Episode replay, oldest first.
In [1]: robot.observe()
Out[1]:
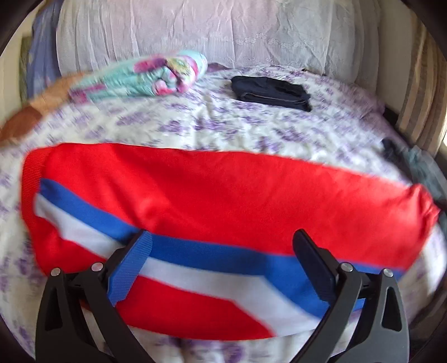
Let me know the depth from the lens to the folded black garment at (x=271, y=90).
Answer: 48.6 cm.
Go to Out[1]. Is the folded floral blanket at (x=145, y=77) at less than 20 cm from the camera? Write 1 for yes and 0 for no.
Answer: 0
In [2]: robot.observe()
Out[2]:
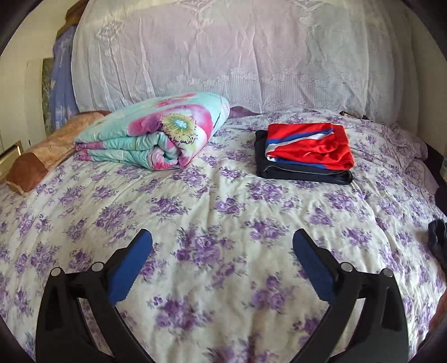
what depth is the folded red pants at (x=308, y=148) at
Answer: 34.9 cm.
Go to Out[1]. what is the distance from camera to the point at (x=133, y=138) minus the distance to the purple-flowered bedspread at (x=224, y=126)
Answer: -7.6 cm.
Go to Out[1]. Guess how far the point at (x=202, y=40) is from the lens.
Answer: 58.4 cm.
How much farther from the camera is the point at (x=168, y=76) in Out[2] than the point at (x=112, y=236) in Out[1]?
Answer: 51.2 cm.
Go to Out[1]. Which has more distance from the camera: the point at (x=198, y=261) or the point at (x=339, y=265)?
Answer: The point at (x=198, y=261).
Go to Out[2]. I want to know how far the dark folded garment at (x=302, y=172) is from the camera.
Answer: 34.3 cm.
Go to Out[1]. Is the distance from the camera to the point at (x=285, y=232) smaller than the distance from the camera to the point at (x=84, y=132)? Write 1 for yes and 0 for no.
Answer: 1
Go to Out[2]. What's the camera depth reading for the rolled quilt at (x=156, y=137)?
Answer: 33.0 cm.
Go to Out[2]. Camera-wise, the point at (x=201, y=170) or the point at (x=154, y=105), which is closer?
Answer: The point at (x=201, y=170).
